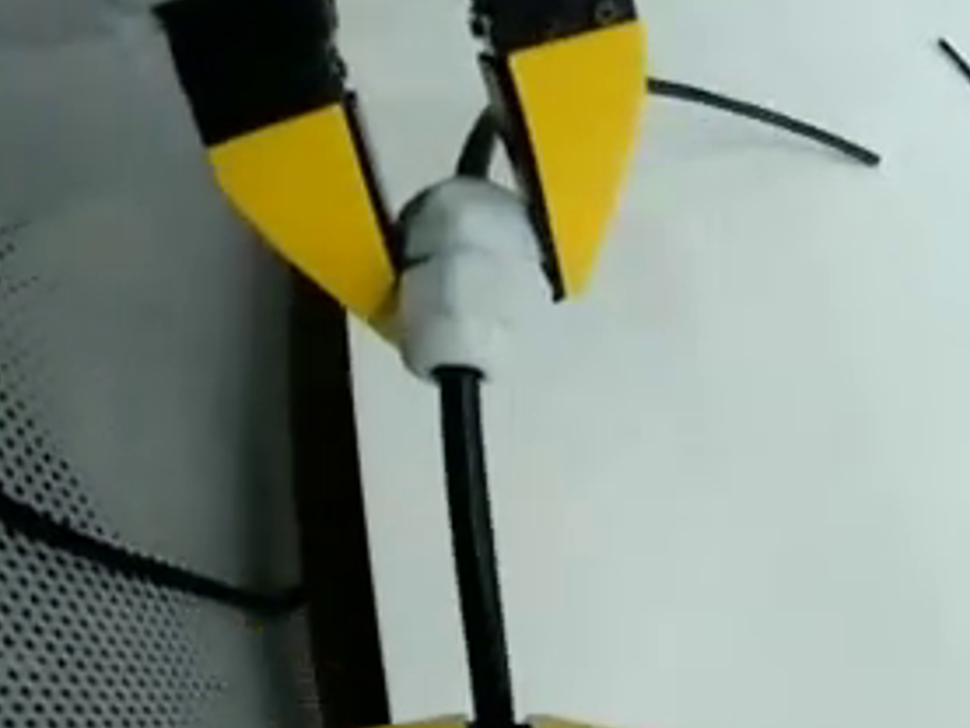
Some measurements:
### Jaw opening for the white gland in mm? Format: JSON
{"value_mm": 23}

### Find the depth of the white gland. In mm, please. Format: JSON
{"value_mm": 106}

